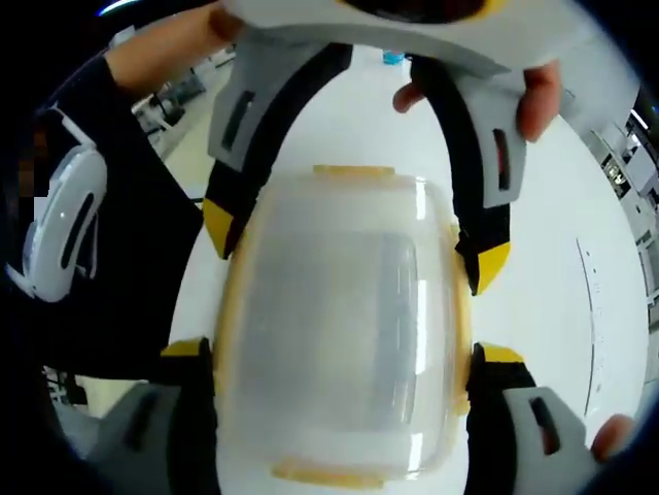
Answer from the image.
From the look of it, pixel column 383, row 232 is 0.219 metres from the camera.
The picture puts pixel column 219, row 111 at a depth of 0.069 metres.
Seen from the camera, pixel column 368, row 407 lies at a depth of 0.146 metres.
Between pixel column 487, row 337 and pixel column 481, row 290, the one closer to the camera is pixel column 481, row 290.
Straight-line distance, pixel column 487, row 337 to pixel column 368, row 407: 0.128 metres.
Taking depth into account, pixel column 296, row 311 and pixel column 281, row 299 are 0.019 metres apart.
